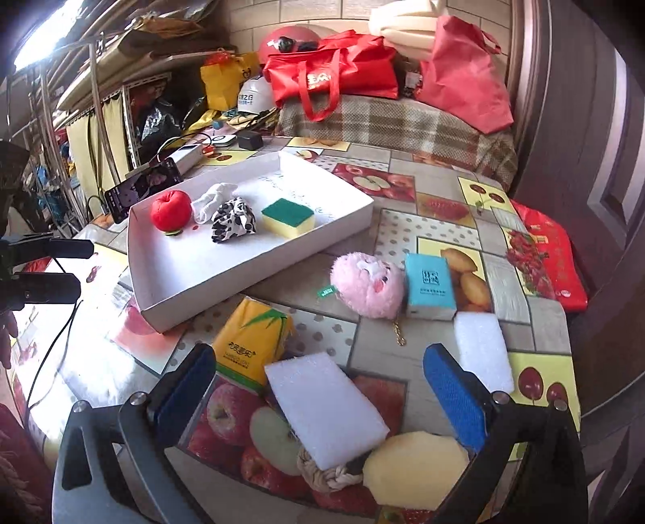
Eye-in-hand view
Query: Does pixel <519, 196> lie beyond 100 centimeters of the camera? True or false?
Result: False
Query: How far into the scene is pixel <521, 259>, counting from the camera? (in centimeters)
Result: Around 28.9 centimeters
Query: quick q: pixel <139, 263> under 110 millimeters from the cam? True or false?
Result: False
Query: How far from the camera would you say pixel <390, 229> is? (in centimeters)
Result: Around 33.3 centimeters
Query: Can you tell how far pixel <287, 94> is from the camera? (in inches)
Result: Around 23.9 inches
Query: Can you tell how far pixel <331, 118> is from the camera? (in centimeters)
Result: Around 64.6 centimeters
